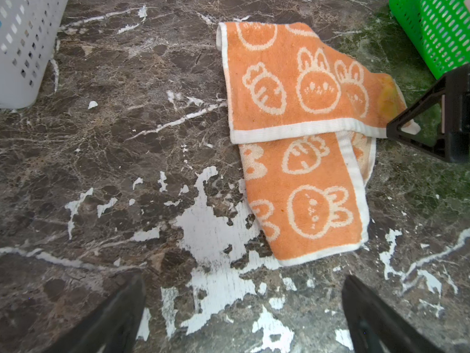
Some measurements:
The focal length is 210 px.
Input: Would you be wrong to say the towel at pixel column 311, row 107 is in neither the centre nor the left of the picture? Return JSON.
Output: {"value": "no"}
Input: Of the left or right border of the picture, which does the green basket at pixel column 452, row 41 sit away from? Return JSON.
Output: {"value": "left"}
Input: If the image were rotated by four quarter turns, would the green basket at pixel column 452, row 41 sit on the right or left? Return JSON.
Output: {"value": "right"}
